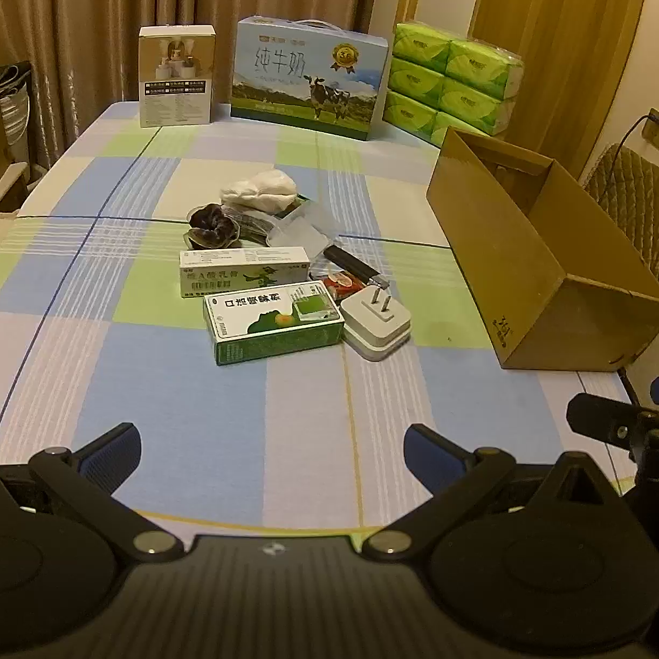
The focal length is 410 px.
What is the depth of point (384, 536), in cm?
6.2
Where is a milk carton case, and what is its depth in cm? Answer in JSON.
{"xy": [312, 75], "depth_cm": 63.5}
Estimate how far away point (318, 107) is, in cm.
68.1
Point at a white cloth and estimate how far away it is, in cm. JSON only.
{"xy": [267, 192], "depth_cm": 46.3}
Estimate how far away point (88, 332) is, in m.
0.356
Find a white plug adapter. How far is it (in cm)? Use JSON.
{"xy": [375, 318], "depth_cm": 36.7}
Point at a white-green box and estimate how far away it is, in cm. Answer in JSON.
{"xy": [273, 321], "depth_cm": 34.8}
